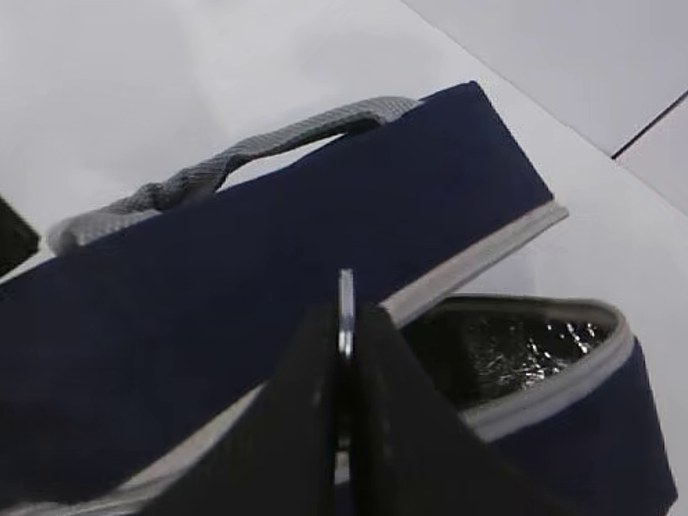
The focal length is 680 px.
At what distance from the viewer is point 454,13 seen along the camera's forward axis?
524 millimetres

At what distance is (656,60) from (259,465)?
18.44 inches

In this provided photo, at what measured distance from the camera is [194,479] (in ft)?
0.237

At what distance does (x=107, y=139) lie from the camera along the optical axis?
0.424m

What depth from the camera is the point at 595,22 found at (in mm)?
463

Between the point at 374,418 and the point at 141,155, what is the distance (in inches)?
14.76

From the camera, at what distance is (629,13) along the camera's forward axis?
0.445m

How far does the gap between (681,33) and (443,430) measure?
17.45 inches

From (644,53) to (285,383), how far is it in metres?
0.452

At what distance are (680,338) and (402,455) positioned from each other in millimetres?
458

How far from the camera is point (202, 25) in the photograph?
1.590ft

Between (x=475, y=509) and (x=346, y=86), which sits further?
(x=346, y=86)

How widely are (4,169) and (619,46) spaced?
15.95 inches

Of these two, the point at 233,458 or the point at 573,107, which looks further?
the point at 573,107

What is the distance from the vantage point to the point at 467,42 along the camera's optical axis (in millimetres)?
535

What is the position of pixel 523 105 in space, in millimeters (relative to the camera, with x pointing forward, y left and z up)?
(529, -142, 120)

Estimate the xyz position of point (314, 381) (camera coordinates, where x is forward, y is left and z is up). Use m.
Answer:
(0.092, 0.004, -0.016)

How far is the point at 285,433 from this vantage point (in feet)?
0.265

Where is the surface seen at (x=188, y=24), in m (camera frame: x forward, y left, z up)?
(0.482, 0.112, 0.169)

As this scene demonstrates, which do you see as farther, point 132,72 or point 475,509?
point 132,72

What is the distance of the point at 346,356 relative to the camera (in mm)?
111
